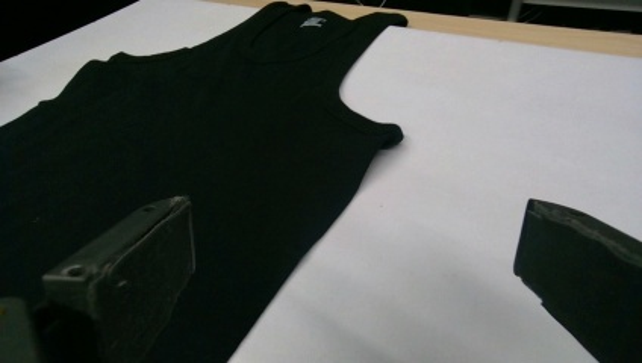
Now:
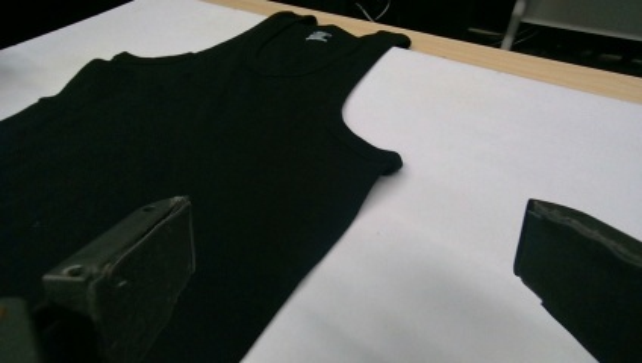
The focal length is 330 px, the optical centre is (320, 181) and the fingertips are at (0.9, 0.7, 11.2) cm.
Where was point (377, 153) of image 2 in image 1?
[376, 127]
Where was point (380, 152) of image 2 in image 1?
[380, 125]
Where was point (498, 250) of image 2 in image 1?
[501, 230]
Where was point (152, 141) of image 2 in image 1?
[149, 133]
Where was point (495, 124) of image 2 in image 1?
[499, 91]
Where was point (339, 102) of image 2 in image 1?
[336, 81]
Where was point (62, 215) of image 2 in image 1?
[61, 210]
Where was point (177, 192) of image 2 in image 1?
[177, 190]
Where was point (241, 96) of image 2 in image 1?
[237, 84]
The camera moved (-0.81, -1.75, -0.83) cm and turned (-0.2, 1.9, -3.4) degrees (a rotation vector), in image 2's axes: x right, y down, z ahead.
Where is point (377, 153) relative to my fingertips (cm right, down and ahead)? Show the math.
Same point in image 1: (376, 127)
Lens distortion: small
With the camera's turn undone = (376, 127) rotated by (0.2, -1.9, 3.4) degrees = (368, 129)
Disparity in y = 129 - 153 = -24 px
Pixels from centre = 129 - 181 = -52 px
Depth = (focal length * move down - pixels from centre * move ahead) / disparity = (330 * (-1.75) - (-52) * (-0.83)) / (-24) = (-577.5 - 43.16) / (-24) = -620.66 / (-24) = 25.9 cm
Right of the camera = (x - centre x) * depth / focal length = (377 - 320) * 25.9 / 330 = 4.5 cm
Down from the camera = (y - centre y) * depth / focal length = (153 - 181) * 25.9 / 330 = -2.2 cm
Offset = (right, down, depth) - fingertips = (4.5, -2.2, 25.9) - (0.9, 0.7, 11.2) = (3.6, -2.9, 14.7) cm
Between the fingers? no
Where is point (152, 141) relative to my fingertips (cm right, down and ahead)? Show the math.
Same point in image 1: (149, 133)
Lens distortion: small
With the camera's turn undone = (149, 133) rotated by (0.2, -1.9, 3.4) degrees = (138, 120)
Disparity in y = 120 - 141 = -21 px
Pixels from centre = 120 - 181 = -61 px
Depth = (focal length * move down - pixels from centre * move ahead) / disparity = (330 * (-1.75) - (-61) * (-0.83)) / (-21) = (-577.5 - 50.63) / (-21) = -628.13 / (-21) = 29.9 cm
Right of the camera = (x - centre x) * depth / focal length = (152 - 320) * 29.9 / 330 = -15.2 cm
Down from the camera = (y - centre y) * depth / focal length = (141 - 181) * 29.9 / 330 = -3.6 cm
Offset = (right, down, depth) - fingertips = (-15.2, -3.6, 29.9) - (0.9, 0.7, 11.2) = (-16.1, -4.3, 18.7) cm
Between the fingers? no
